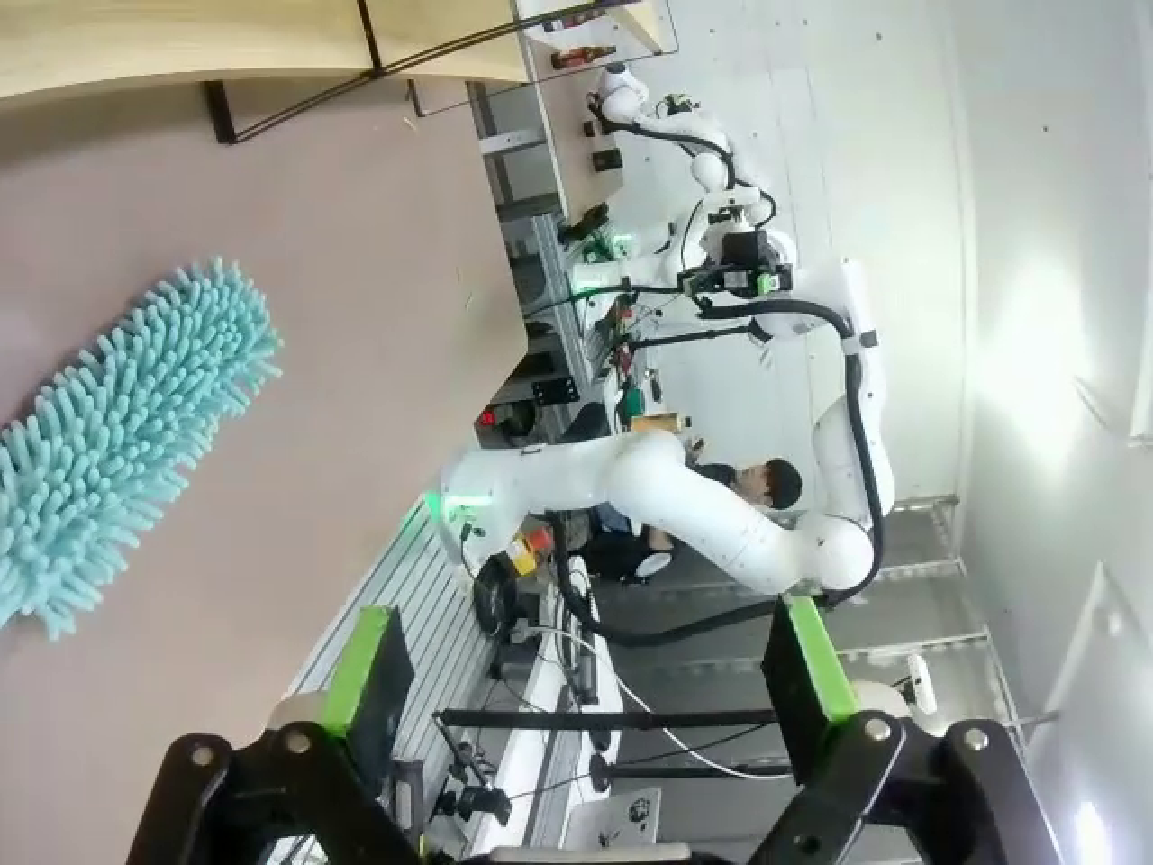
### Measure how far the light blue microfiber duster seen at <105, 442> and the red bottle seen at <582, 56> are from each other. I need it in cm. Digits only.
207.2

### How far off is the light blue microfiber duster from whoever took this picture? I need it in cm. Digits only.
33.5

